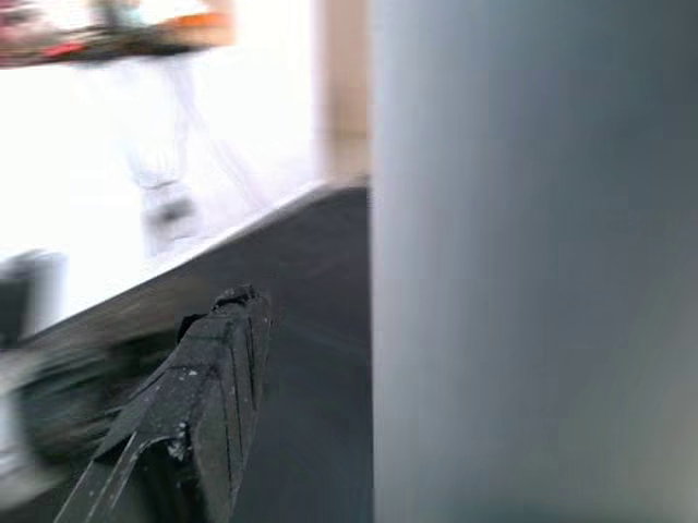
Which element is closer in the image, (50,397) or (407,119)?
(407,119)

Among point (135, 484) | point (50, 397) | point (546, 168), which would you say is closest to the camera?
point (546, 168)

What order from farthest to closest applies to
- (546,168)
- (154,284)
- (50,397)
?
(154,284) > (50,397) > (546,168)

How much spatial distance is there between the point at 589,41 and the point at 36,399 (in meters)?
0.223

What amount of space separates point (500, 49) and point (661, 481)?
47 mm

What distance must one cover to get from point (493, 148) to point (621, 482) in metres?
0.052

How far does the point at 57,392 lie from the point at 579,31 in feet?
0.718

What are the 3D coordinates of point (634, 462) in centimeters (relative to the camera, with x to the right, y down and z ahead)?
(3.7, 2.7, 5.9)

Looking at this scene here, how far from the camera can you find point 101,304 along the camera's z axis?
0.459 m

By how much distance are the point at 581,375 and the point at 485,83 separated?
0.045 m

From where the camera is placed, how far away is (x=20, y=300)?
0.196 m

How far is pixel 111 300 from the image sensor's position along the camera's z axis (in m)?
0.466

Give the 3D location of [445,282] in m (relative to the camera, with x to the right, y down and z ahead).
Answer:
(0.010, 0.003, 0.045)

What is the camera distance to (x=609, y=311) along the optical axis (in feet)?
0.129

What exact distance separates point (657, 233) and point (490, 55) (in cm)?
2.0

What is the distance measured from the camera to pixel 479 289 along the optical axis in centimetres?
4.3

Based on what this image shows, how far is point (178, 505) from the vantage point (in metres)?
0.061

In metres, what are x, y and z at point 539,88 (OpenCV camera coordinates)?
(0.015, -0.013, 0.036)

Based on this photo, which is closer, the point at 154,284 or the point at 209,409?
the point at 209,409

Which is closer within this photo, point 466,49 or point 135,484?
point 466,49

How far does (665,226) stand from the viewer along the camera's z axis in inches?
1.43

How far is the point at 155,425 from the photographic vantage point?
2.48 inches

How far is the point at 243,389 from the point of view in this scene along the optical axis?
0.078 metres
